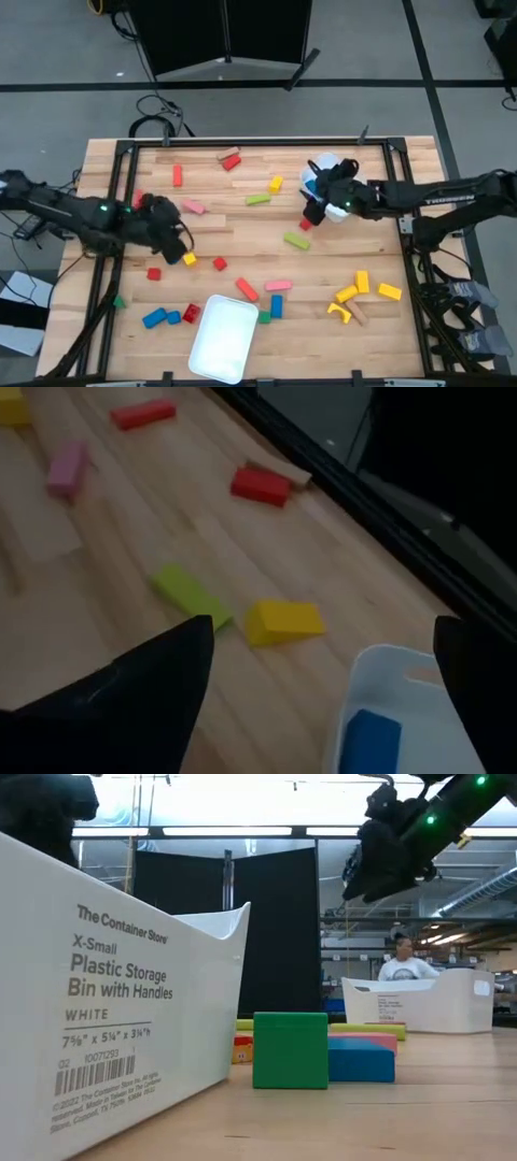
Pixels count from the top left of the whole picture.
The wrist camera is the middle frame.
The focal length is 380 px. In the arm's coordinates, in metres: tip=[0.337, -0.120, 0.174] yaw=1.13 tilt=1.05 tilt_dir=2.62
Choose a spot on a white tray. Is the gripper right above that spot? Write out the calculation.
White tray: pixel (405, 704)
Spot straight below the gripper: (265, 770)
Offset right in the image ≈ 0.101 m
Offset up in the image ≈ 0.046 m
Image right, in the arm's axes = (cos(yaw), sin(yaw)) = (cos(1.13), sin(1.13)) = (0.427, 0.904)
Image up, in the arm's axes = (-sin(yaw), cos(yaw)) = (-0.904, 0.427)
Move = offset right · image right + offset up · image up = 0.101 · (0.427, 0.904) + 0.046 · (-0.904, 0.427) = (0.002, 0.111) m
Target = tip + move = (0.337, -0.120) + (0.002, 0.111) = (0.339, -0.009) m
Length of the move = √(0.002² + 0.111²) = 0.111 m
Lined up (within 0.02 m)? 0.111 ≥ 0.02, so no
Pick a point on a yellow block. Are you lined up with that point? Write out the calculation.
Yellow block: pixel (284, 619)
Spot straight below the gripper: (265, 770)
Offset right in the image ≈ 0.008 m
Offset up in the image ≈ 0.107 m
Image right, in the arm's axes = (cos(yaw), sin(yaw)) = (cos(1.13), sin(1.13)) = (0.427, 0.904)
Image up, in the arm's axes = (-sin(yaw), cos(yaw)) = (-0.904, 0.427)
Move = offset right · image right + offset up · image up = 0.008 · (0.427, 0.904) + 0.107 · (-0.904, 0.427) = (-0.093, 0.053) m
Target = tip + move = (0.337, -0.120) + (-0.093, 0.053) = (0.244, -0.067) m
Length of the move = √((-0.093)² + 0.053²) = 0.107 m
Lined up (within 0.02 m)? 0.107 ≥ 0.02, so no
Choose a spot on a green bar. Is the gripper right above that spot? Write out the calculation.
Green bar: pixel (191, 596)
Spot straight below the gripper: (265, 770)
Offset right in the image ≈ -0.067 m
Offset up in the image ≈ 0.122 m
Image right, in the arm's axes = (cos(yaw), sin(yaw)) = (cos(1.13), sin(1.13)) = (0.427, 0.904)
Image up, in the arm's axes = (-sin(yaw), cos(yaw)) = (-0.904, 0.427)
Move = offset right · image right + offset up · image up = -0.067 · (0.427, 0.904) + 0.122 · (-0.904, 0.427) = (-0.139, -0.008) m
Target = tip + move = (0.337, -0.120) + (-0.139, -0.008) = (0.198, -0.128) m
Length of the move = √((-0.139)² + (-0.008)²) = 0.139 m
Lined up (within 0.02 m)? 0.139 ≥ 0.02, so no
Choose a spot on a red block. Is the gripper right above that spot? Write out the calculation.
Red block: pixel (261, 483)
Spot straight below the gripper: (265, 770)
Offset right in the image ≈ -0.020 m
Offset up in the image ≈ 0.274 m
Image right, in the arm's axes = (cos(yaw), sin(yaw)) = (cos(1.13), sin(1.13)) = (0.427, 0.904)
Image up, in the arm's axes = (-sin(yaw), cos(yaw)) = (-0.904, 0.427)
Move = offset right · image right + offset up · image up = -0.020 · (0.427, 0.904) + 0.274 · (-0.904, 0.427) = (-0.256, 0.099) m
Target = tip + move = (0.337, -0.120) + (-0.256, 0.099) = (0.081, -0.021) m
Length of the move = √((-0.256)² + 0.099²) = 0.274 m
Lined up (within 0.02 m)? 0.274 ≥ 0.02, so no
